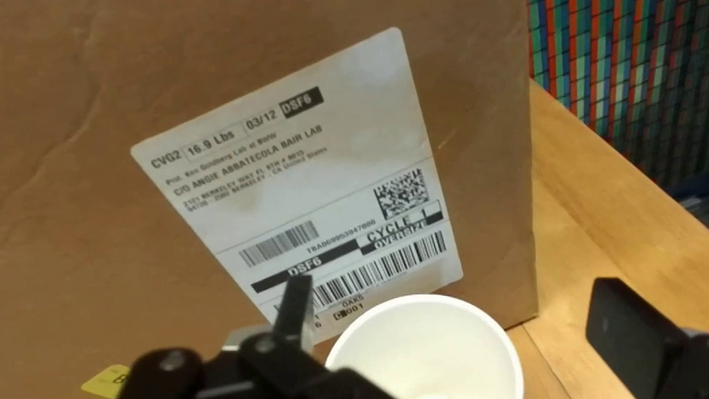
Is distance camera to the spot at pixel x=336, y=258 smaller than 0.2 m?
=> Nope
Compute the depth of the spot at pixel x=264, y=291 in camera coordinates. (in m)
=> From the lens, the spot at pixel x=264, y=291 is about 0.237 m away.
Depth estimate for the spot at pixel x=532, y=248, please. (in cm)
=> The distance between the lens and the spot at pixel x=532, y=248 is 28.0 cm.
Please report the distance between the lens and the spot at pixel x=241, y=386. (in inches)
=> The camera is separated from the spot at pixel x=241, y=386 by 4.3 in.
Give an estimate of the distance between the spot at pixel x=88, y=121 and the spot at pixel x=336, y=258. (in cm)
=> The direct distance between the spot at pixel x=88, y=121 and the spot at pixel x=336, y=258 works out to 11.7 cm.
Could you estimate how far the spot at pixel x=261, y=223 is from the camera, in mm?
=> The camera is separated from the spot at pixel x=261, y=223 by 210 mm.
